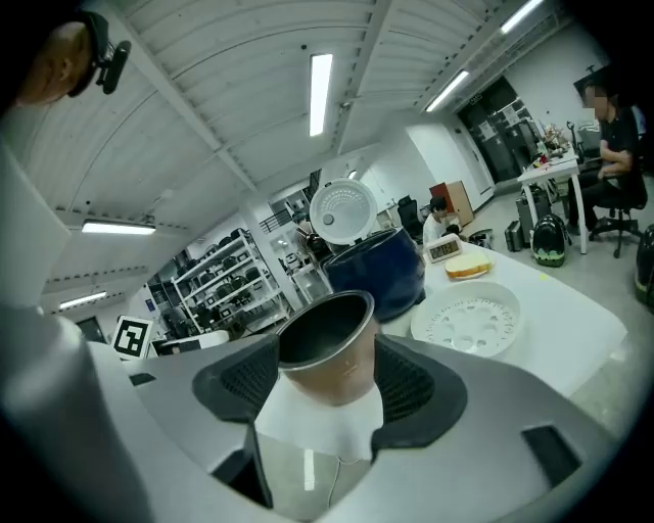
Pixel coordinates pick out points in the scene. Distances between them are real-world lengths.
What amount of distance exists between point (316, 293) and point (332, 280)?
285.0 centimetres

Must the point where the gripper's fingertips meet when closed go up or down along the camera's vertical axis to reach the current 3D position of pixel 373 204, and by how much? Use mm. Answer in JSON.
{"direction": "up", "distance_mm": 262}

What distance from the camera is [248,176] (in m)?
2.631

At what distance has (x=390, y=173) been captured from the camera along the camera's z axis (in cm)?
346.1

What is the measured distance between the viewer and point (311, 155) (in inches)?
120.75

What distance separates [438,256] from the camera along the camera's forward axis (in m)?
0.517

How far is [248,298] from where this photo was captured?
3004mm

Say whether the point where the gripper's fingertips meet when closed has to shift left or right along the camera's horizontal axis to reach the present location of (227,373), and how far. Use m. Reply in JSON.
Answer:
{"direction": "left", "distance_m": 0.038}

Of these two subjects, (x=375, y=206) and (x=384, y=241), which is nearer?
(x=384, y=241)

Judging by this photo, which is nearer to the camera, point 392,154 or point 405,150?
point 405,150

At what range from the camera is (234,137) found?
5.151ft

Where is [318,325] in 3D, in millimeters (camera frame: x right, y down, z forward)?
(-17, 168, 371)

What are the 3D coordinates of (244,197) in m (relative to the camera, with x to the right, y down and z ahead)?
(-1.757, -1.340, 3.031)

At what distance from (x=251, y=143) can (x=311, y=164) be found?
61.57 inches

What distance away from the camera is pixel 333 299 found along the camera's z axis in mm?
360

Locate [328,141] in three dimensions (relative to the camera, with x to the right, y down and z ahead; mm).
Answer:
(75, -2474, 2792)

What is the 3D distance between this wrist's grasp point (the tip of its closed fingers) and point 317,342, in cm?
29.8

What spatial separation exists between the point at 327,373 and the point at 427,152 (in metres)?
3.847

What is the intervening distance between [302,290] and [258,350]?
3.054m

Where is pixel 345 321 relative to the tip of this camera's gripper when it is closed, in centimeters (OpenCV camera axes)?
(5.7, 9.6, 24.3)

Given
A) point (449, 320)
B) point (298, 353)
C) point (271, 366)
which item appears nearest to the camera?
point (271, 366)

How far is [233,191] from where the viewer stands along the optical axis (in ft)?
9.147

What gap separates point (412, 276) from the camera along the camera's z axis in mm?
344

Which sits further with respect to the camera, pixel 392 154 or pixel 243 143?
pixel 392 154

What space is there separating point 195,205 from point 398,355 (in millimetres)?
3598

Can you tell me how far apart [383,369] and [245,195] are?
373.5 centimetres

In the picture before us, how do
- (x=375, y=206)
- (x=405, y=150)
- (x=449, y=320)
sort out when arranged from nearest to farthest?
(x=449, y=320)
(x=375, y=206)
(x=405, y=150)
